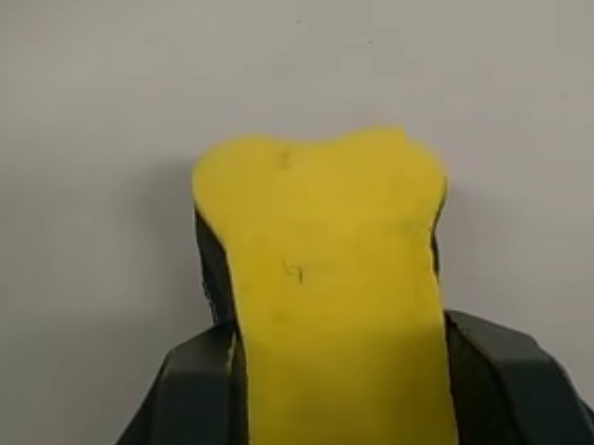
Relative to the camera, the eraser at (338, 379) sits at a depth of 9 cm.
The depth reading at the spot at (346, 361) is 9 cm.
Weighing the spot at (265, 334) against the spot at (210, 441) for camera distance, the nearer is the spot at (210, 441).
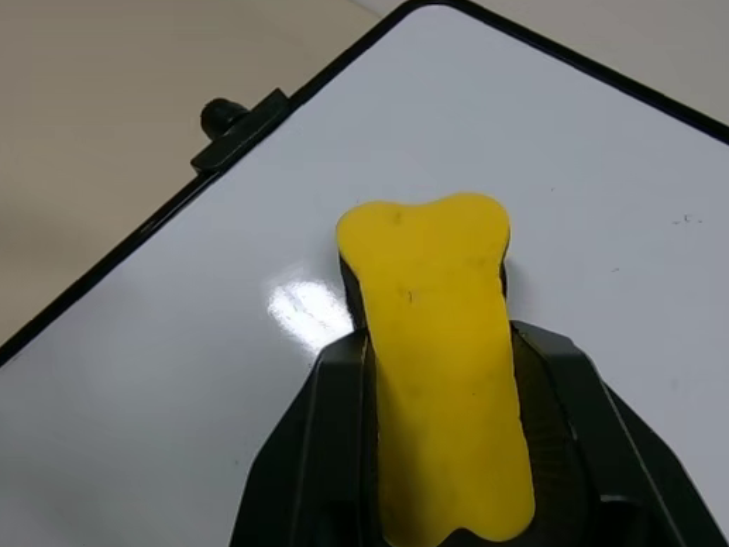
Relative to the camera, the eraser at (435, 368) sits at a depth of 10 cm.
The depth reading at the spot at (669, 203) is 12 cm.
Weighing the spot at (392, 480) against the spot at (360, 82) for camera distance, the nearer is the spot at (392, 480).
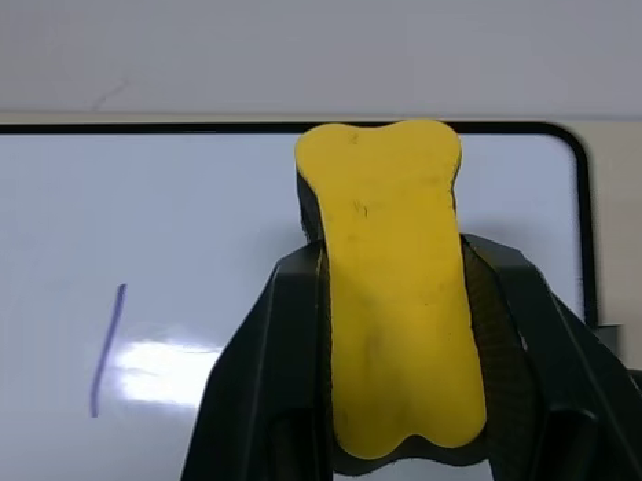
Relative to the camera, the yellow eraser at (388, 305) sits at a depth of 9 cm.
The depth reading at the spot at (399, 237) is 10 cm.
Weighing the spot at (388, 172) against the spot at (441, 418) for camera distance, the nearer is the spot at (441, 418).
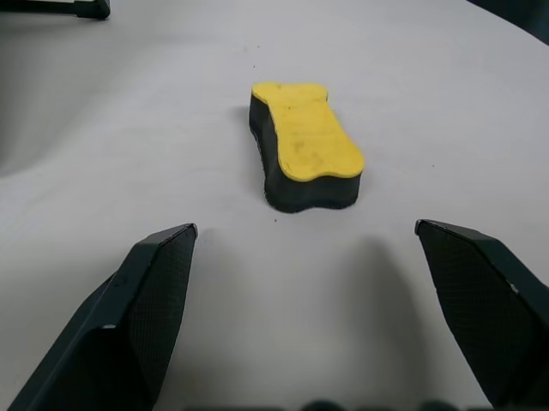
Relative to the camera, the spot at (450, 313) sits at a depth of 8 cm.
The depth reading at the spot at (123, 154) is 14 cm.
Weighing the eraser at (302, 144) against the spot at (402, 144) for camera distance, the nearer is the eraser at (302, 144).
